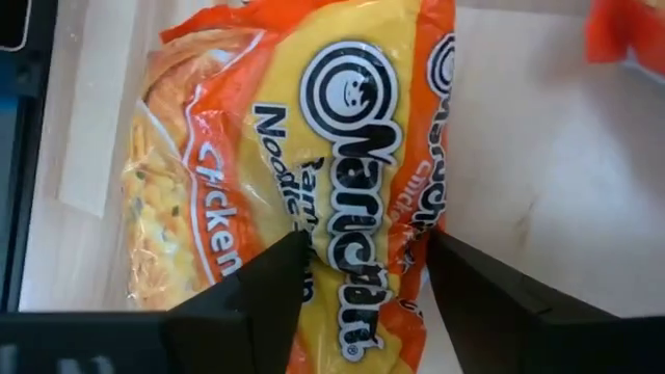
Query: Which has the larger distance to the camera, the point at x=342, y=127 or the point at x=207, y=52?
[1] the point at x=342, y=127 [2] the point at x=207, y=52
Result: [2]
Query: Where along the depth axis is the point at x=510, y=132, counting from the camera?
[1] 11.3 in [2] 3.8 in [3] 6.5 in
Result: [2]
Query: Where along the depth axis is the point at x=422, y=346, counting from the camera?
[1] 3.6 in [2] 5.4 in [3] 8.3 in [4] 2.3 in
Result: [1]
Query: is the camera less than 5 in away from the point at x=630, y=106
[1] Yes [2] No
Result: [1]
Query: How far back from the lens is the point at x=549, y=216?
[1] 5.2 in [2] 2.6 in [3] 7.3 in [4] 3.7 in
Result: [4]
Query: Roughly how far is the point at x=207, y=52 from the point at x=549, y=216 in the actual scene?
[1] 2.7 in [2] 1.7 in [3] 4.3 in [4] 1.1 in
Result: [3]
